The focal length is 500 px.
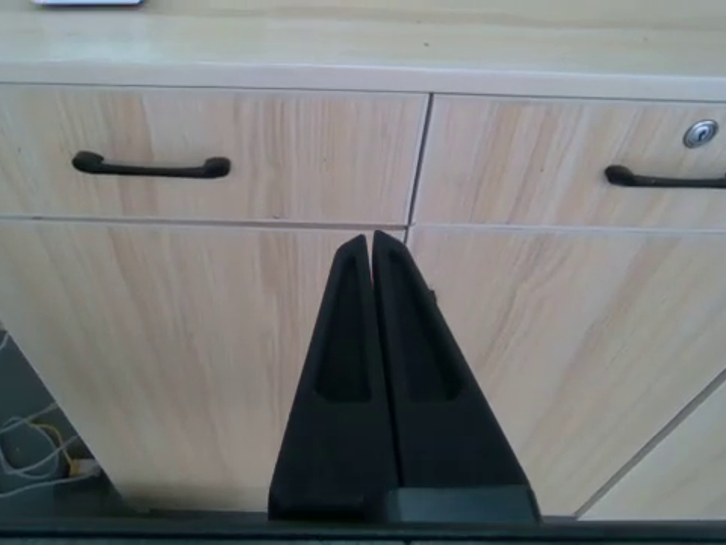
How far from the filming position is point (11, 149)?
392 mm

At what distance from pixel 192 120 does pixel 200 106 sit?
1.5 centimetres

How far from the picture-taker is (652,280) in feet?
1.994

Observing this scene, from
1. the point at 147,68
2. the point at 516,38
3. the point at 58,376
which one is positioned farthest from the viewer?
the point at 58,376

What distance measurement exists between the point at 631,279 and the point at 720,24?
0.279m

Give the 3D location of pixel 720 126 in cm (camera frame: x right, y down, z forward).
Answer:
(31.4, -12.9, 44.8)

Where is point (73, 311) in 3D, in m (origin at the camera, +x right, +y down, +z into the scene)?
(-0.336, 0.045, 0.552)

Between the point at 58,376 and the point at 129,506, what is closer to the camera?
the point at 58,376

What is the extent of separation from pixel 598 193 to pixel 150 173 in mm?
416

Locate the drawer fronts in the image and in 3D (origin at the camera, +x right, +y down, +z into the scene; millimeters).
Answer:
[156,152], at (-175, -102, 409)

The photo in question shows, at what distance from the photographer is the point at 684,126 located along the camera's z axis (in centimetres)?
44.5

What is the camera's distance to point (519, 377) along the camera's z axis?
751 millimetres

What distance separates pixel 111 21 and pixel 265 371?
45.0cm

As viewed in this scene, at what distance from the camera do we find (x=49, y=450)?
1.140m

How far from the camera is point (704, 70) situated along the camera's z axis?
1.407 ft

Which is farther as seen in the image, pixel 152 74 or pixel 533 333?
pixel 533 333

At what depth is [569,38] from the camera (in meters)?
0.460

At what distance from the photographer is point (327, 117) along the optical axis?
401mm
